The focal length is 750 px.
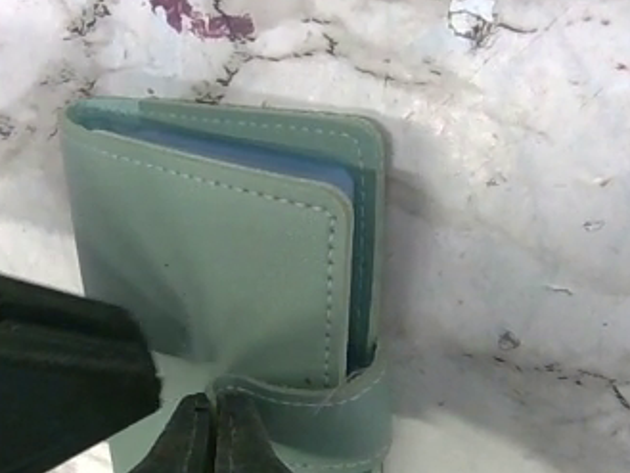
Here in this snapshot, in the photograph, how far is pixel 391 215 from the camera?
0.144 meters

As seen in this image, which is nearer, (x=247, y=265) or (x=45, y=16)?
(x=247, y=265)

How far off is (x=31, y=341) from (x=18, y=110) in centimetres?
8.5

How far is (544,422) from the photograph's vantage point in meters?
0.141

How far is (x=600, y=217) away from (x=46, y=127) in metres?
0.131

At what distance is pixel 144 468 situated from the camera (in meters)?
0.101

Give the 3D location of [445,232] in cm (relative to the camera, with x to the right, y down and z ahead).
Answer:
(2.3, 0.0, 13.9)

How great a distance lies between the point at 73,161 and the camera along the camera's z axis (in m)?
0.157

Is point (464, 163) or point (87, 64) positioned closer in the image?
point (464, 163)

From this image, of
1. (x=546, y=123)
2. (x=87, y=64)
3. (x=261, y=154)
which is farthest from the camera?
(x=87, y=64)

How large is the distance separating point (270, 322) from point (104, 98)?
0.222 ft

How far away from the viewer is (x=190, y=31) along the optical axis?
15.3 centimetres

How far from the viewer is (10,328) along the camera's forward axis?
12.8 centimetres

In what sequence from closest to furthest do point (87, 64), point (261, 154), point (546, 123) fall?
point (546, 123), point (261, 154), point (87, 64)

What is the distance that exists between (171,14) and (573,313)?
0.314ft

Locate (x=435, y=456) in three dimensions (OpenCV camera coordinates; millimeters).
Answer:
(25, 47, 158)

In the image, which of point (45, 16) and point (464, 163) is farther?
point (45, 16)

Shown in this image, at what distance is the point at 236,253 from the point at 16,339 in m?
0.042

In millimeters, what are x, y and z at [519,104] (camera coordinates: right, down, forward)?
(32, -21, 124)

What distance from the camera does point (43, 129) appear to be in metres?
0.187

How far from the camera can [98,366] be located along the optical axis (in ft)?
0.427

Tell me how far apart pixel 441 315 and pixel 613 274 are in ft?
0.106

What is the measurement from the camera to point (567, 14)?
11.7 cm
